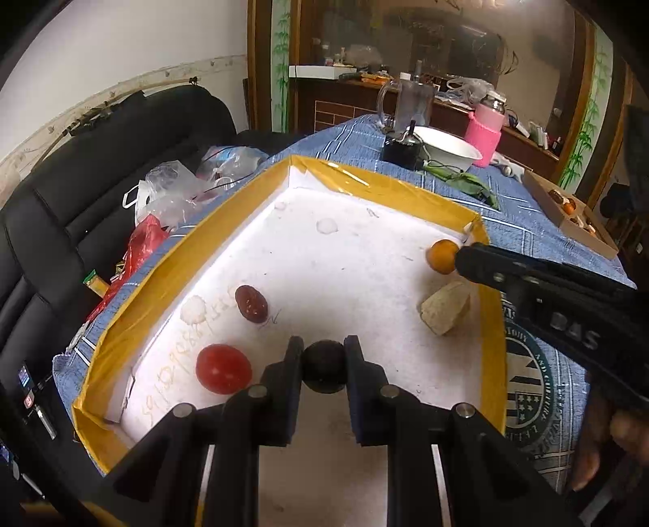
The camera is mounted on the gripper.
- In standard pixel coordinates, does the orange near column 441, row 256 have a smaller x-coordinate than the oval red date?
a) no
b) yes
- a
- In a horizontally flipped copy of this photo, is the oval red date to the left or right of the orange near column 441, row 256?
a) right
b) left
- a
